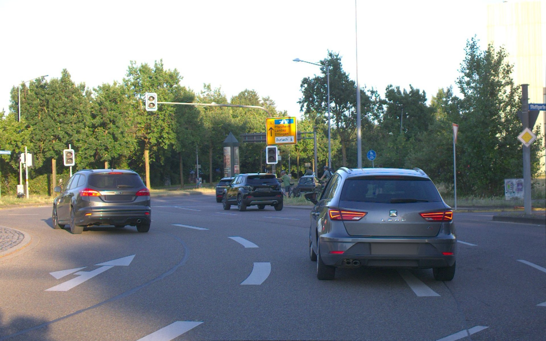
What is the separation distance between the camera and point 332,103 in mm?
77015

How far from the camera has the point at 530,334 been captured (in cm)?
851

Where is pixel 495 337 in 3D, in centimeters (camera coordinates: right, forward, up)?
(192, 833, -145)

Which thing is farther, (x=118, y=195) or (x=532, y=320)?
(x=118, y=195)

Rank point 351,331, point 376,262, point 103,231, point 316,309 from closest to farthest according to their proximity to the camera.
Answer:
point 351,331 → point 316,309 → point 376,262 → point 103,231

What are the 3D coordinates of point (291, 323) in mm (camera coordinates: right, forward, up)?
(189, 9070, -1446)

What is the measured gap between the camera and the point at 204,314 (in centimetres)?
947

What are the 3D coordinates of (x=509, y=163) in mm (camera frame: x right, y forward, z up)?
(11407, 46649, 155)

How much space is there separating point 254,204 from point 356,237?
27.5 meters

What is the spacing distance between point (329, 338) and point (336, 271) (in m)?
3.34

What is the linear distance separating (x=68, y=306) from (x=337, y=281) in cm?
339

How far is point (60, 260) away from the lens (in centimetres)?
1511

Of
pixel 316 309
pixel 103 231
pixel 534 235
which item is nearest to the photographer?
pixel 316 309

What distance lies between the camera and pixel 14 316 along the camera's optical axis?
946cm

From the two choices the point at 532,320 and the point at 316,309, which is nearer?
the point at 532,320

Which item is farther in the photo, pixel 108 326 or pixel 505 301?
pixel 505 301

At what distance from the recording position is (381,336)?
8.35 metres

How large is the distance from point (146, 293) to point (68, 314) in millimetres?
1651

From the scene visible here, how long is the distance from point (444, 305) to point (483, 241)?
890 cm

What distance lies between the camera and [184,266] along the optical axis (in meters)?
14.4

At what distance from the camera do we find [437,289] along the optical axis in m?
11.6

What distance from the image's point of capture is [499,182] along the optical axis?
4759cm

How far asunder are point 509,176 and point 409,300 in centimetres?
3735
